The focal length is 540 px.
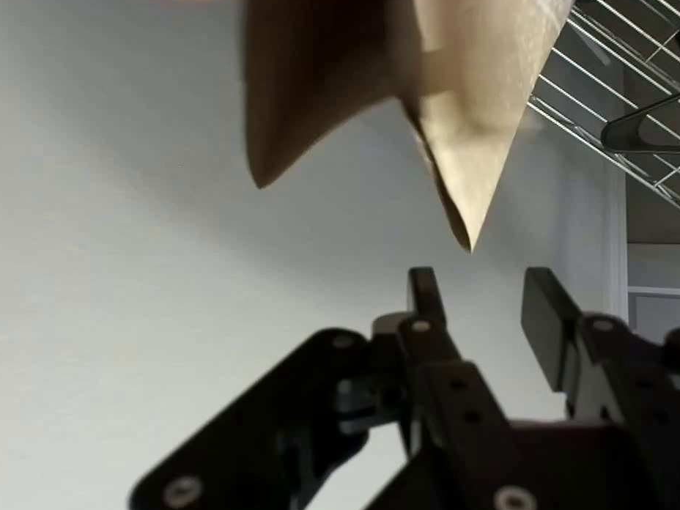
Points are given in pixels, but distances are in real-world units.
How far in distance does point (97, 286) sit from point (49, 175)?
0.101 m

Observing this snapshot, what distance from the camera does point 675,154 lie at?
1.882 ft

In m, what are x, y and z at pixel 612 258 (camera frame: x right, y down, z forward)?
(0.484, 0.006, 0.916)

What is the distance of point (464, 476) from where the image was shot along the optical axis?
0.073 metres

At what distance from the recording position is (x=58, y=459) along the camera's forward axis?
391 millimetres

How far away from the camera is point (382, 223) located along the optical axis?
65.3 centimetres

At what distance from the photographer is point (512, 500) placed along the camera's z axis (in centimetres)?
6.8

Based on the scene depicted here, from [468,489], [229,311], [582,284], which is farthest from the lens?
[582,284]

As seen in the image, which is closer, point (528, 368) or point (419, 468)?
point (419, 468)

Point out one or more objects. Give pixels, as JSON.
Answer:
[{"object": "black hanger", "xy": [662, 149]}]

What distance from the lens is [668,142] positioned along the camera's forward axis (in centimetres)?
59.4

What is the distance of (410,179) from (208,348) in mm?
365

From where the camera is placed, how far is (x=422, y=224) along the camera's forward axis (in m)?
0.691

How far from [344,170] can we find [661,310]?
4.861ft

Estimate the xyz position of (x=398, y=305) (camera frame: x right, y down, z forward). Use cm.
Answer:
(6.7, 5.8, 61.1)

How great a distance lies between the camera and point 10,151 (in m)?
0.456

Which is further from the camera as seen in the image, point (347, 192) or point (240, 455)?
point (347, 192)
